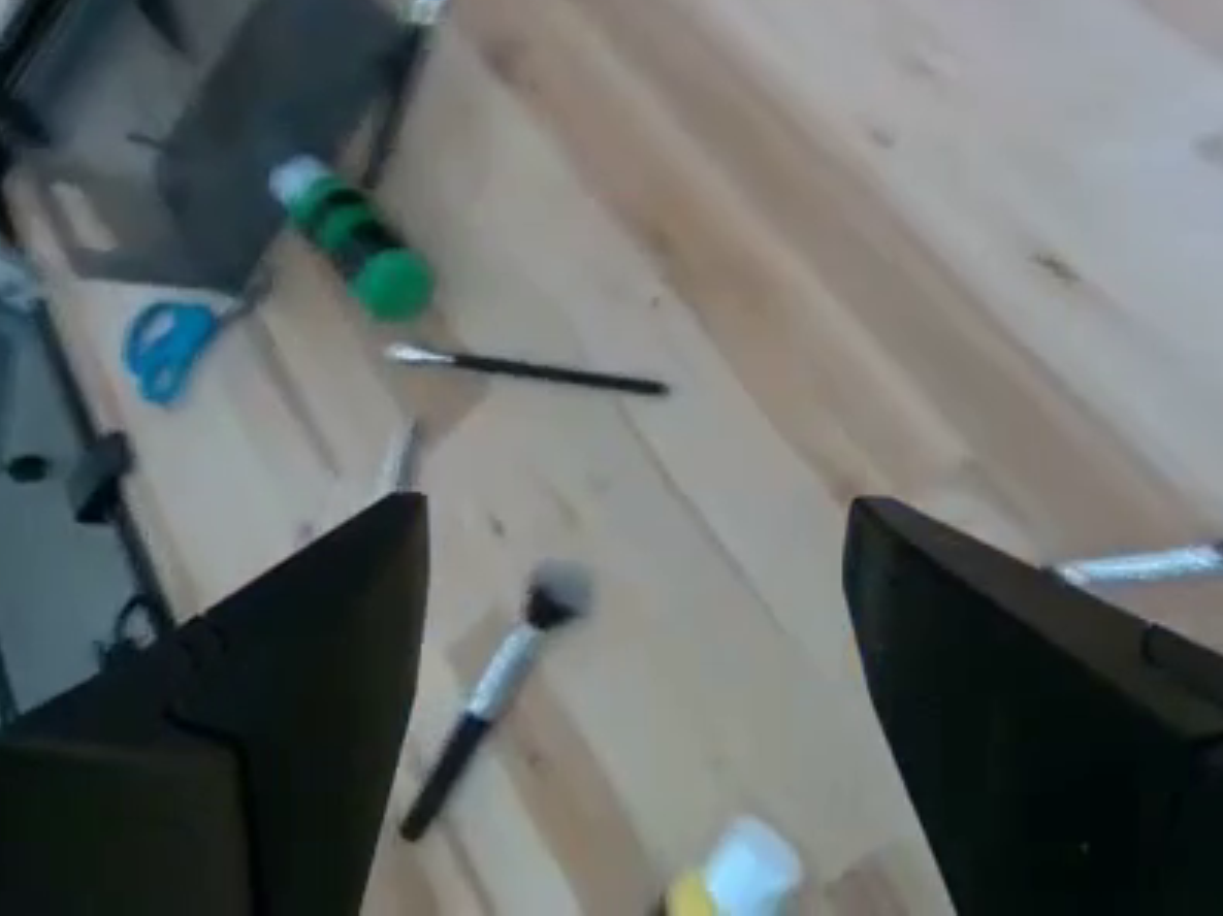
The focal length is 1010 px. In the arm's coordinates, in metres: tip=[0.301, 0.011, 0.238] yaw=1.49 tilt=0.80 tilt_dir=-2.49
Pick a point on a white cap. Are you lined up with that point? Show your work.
White cap: pixel (753, 858)
Spot straight below the gripper: (1041, 560)
Error right in the image ~ -0.092 m
Error up in the image ~ -0.097 m
Image right, in the arm's axes = (cos(yaw), sin(yaw)) = (cos(1.49), sin(1.49)) = (0.081, 0.997)
Image up, in the arm's axes = (-sin(yaw), cos(yaw)) = (-0.997, 0.081)
Move = error right * image right + error up * image up = -0.092 * (0.081, 0.997) + (-0.097) * (-0.997, 0.081) = (0.089, -0.100) m
New position = tip + move = (0.301, 0.011) + (0.089, -0.100) = (0.390, -0.089) m
Distance to move = sqrt(0.089**2 + (-0.100)**2) = 0.134 m
Lined up (within 0.02 m)? 0.134 >= 0.02, so no
